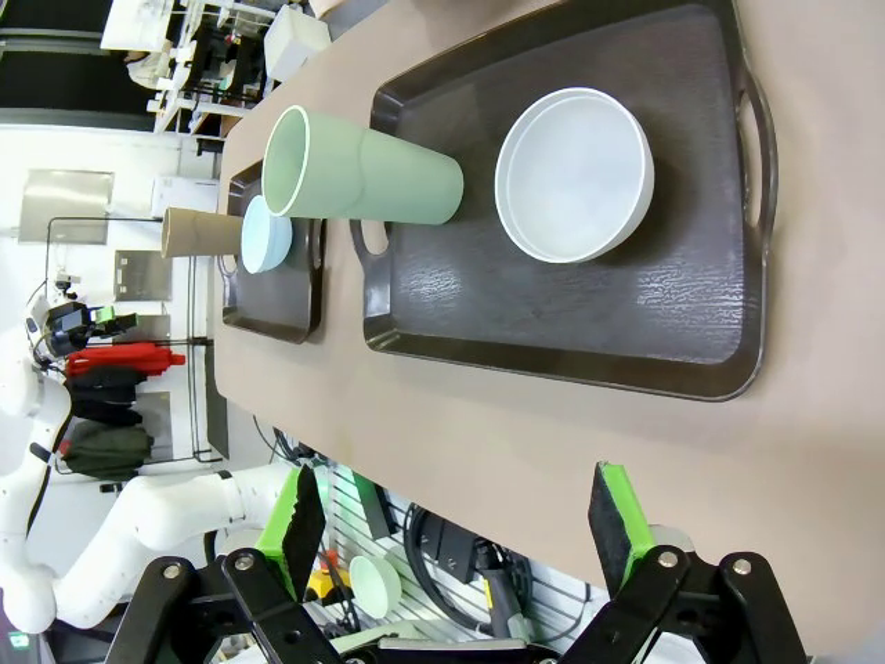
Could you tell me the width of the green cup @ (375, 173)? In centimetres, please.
7.2 cm

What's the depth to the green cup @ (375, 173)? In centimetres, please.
36.2 cm

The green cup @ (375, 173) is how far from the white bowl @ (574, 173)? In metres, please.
0.147 m

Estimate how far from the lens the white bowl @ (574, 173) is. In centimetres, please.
33.4 cm

